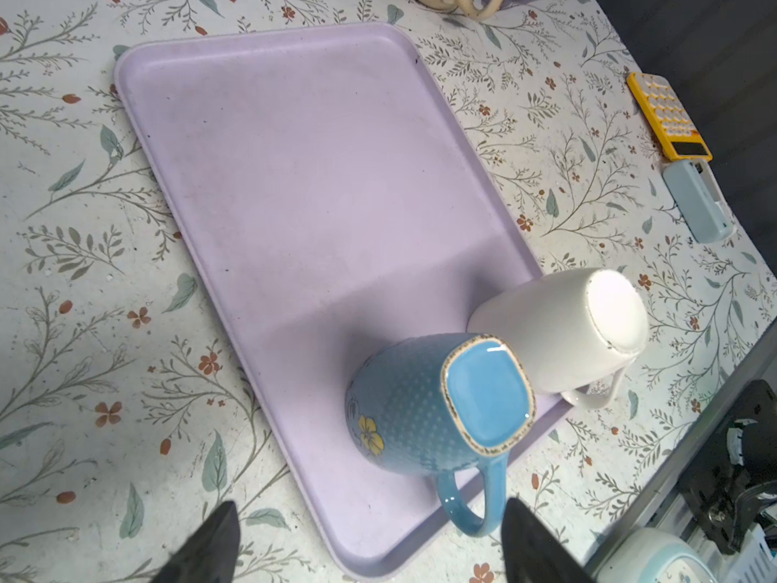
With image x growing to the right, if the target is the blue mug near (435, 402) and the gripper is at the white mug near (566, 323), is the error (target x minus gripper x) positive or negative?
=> Negative.
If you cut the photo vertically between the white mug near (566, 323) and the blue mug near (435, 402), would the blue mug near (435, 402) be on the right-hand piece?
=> No.
